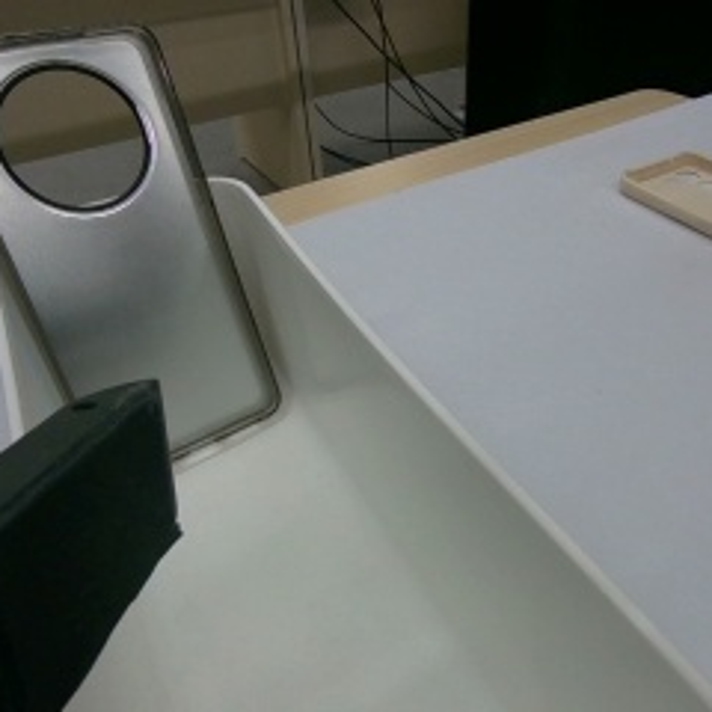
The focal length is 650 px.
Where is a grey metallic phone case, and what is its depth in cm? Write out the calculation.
Position in the image: (120, 262)
Edges: (29, 37), (202, 441)
Size in the image = sqrt((202 - 29)**2 + (441 - 37)**2) = 439 px
Physical size ~ 16.2 cm
Distance from the camera = focal length * physical size / size in the image = 650 * 16.2 / 439 = 24.0 cm
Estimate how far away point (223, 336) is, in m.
0.273
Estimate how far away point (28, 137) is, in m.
1.422
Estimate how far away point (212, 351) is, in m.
0.271
